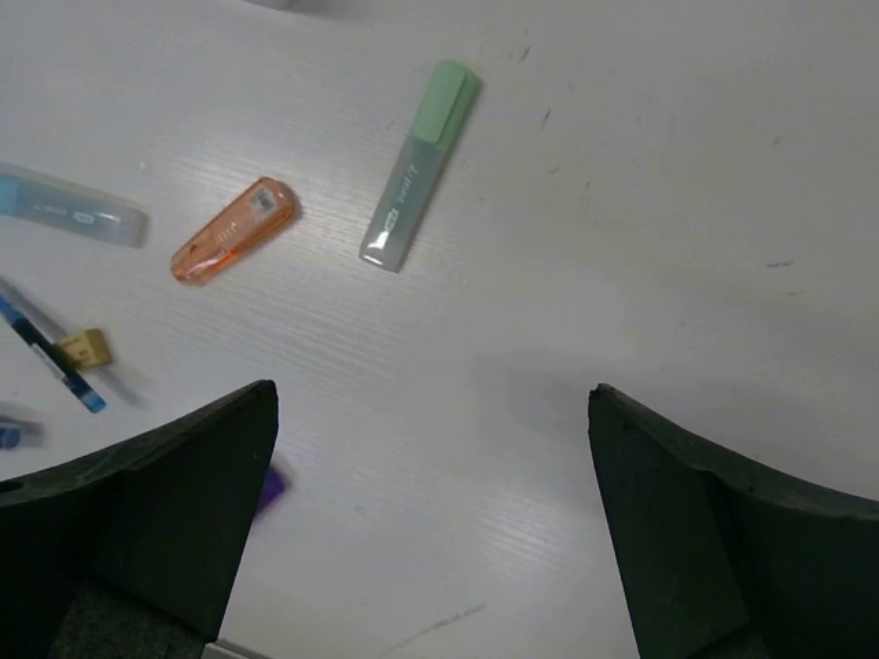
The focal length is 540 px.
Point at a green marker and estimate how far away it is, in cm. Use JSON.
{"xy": [453, 88], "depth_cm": 29.2}
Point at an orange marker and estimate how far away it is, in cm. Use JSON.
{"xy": [264, 209], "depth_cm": 30.6}
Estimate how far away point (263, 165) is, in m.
0.316
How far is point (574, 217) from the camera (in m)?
0.297
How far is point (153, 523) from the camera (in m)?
0.089
